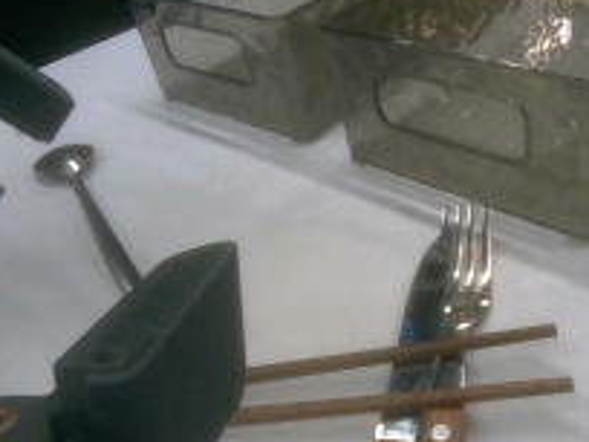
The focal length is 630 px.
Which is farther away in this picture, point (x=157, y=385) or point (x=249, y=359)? Point (x=249, y=359).
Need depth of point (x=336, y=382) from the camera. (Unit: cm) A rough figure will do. 23cm.
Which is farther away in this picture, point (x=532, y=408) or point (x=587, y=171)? Point (x=587, y=171).
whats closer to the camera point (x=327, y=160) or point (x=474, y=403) Point (x=474, y=403).
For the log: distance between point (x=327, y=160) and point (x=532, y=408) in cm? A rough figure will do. 19cm.
